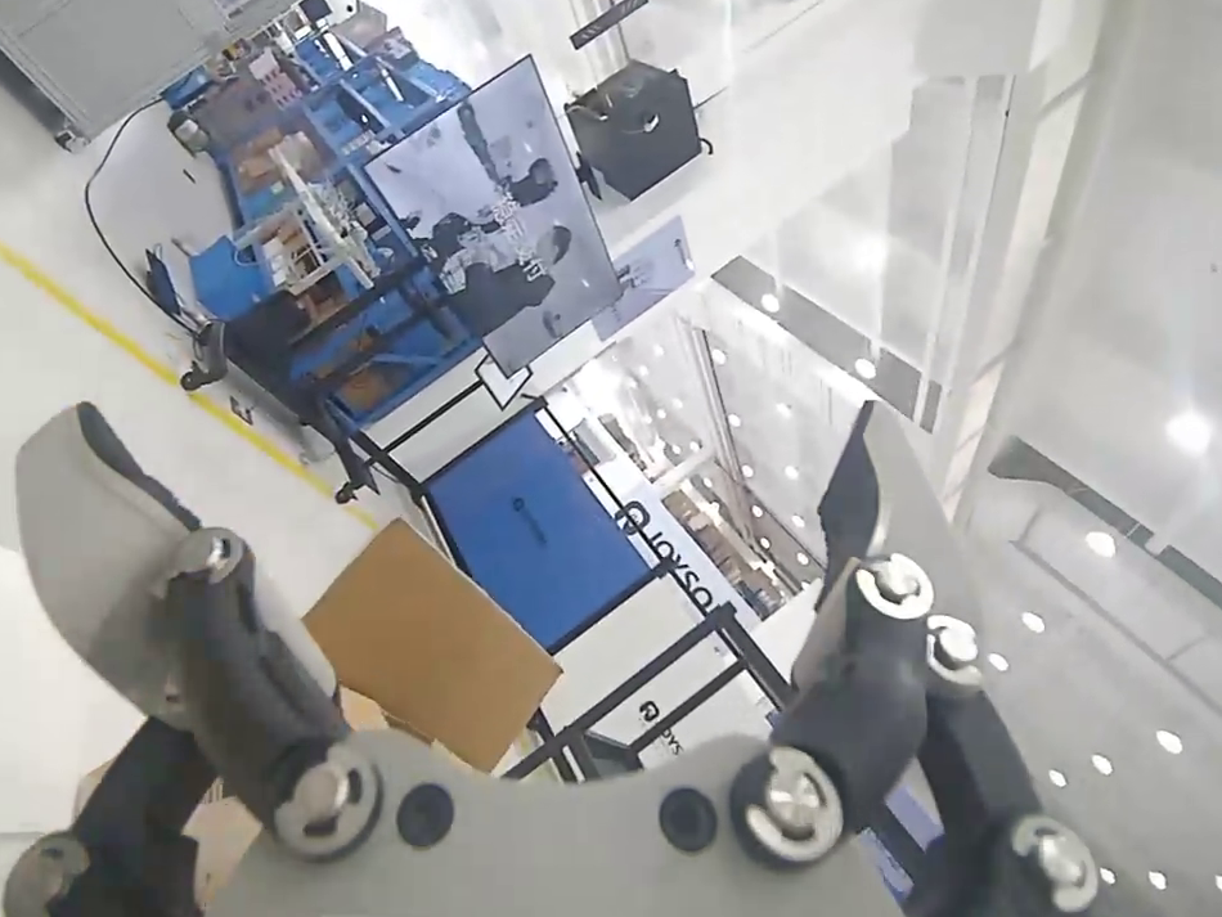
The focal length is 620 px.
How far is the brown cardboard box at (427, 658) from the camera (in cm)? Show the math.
Actual size: about 11.8 cm
Edge pixels: (384, 707), (485, 593)
Apparent size = sqrt((485 - 384)^2 + (707 - 593)^2) = 152 px
Depth = focal length * actual size / apparent size = 620 * 11.8 / 152 = 48.1 cm
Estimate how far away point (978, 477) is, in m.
10.487
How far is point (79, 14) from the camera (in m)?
2.445
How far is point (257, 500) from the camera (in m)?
2.284
